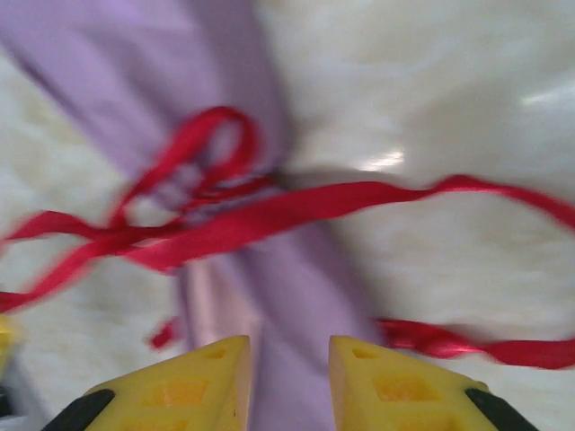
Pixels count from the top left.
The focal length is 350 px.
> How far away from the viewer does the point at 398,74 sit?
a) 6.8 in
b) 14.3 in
a
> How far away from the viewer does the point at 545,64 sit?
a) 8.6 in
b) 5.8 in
b
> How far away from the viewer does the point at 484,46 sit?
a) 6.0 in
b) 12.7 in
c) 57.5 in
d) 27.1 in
a
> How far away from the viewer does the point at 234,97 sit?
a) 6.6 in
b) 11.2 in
a
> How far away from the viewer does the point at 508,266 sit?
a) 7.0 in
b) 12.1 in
a
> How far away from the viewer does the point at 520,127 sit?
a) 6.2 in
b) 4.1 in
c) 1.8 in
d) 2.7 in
a
